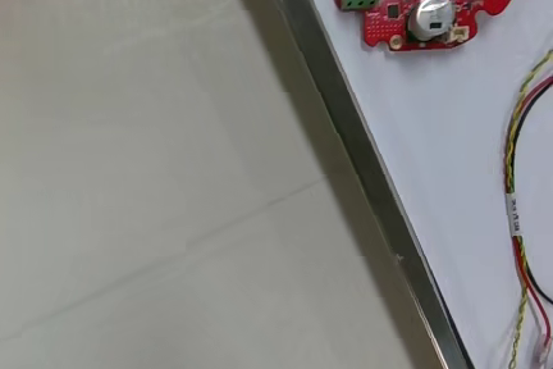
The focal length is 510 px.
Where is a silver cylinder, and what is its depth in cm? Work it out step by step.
Position in the image: (435, 16)
Edge pixels: (417, 3), (445, 31)
Apparent span = √((445 − 417)² + (31 − 3)²) = 40 px
True span ≈ 1.7 cm
Depth = focal length × true span / apparent span = 510 × 1.7 / 40 = 21.7 cm
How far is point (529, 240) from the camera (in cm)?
27.3
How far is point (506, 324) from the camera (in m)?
0.284
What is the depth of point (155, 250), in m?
0.245
